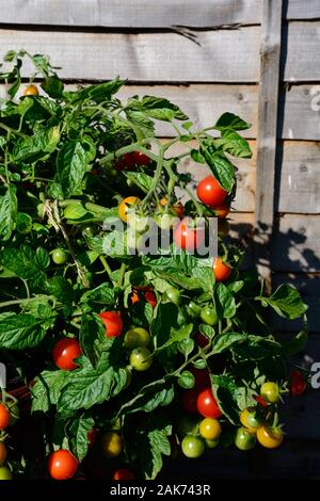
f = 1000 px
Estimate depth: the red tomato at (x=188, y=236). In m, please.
1.059
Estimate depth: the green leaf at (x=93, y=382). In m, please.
1.040
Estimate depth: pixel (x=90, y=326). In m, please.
1.033
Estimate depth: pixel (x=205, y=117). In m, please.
1.528
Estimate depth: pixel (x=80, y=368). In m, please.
1.053
